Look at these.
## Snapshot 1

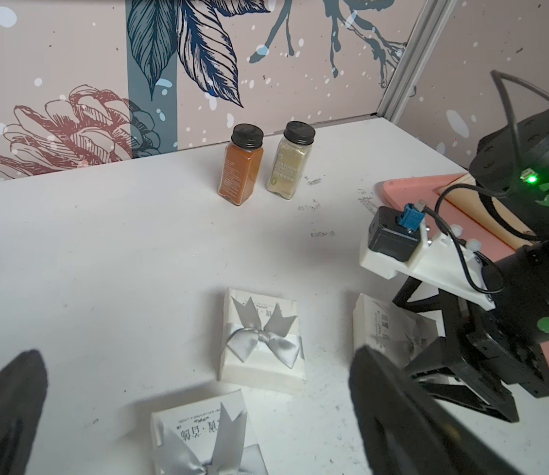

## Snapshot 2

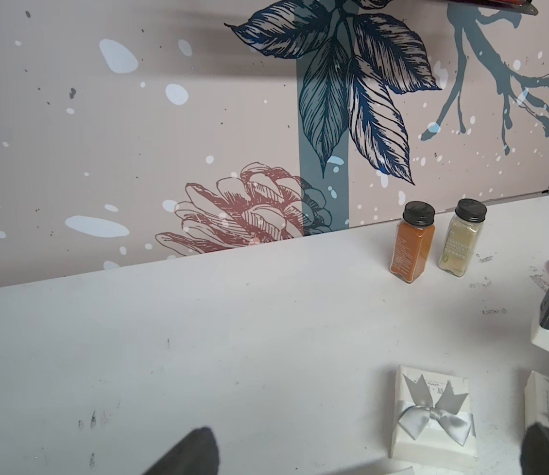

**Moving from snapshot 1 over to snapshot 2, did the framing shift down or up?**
Up.

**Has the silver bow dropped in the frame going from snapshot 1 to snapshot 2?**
Yes.

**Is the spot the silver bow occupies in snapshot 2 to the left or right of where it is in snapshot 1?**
Right.

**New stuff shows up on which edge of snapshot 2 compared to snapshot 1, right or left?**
Left.

